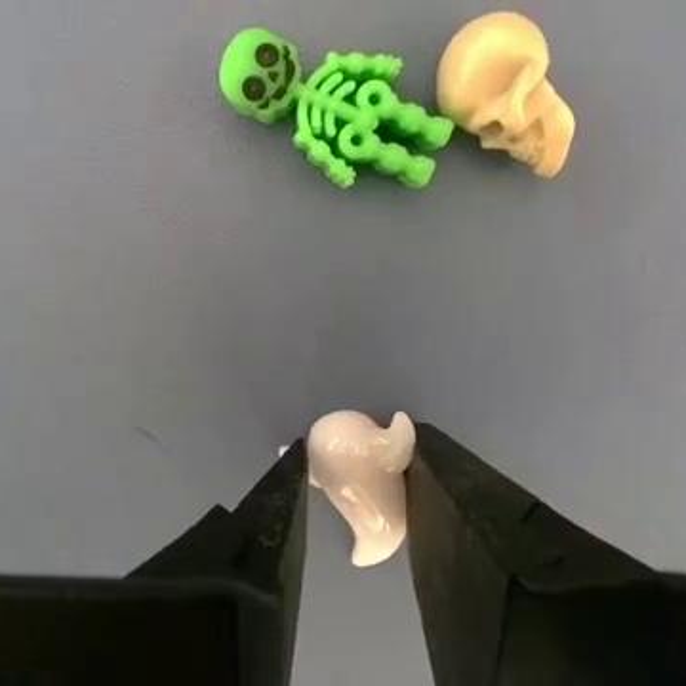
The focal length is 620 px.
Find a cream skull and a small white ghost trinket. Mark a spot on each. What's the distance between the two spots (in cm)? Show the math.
Cream skull: at (509, 94), depth ~ 8.4 cm
Small white ghost trinket: at (359, 483), depth ~ 10.1 cm
Offset in the image plane ~ 6.0 cm
Depth offset = 10.1 - 8.4 = 1.7 cm
Total distance = sqrt(offset in the image plane**2 + depth offset**2) = sqrt(6.0**2 + 1.7**2) = 6.2 cm
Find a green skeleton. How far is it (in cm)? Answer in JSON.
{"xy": [338, 111], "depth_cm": 8.7}
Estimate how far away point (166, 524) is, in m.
0.117
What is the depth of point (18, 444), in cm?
11.4
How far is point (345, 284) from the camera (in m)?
0.105
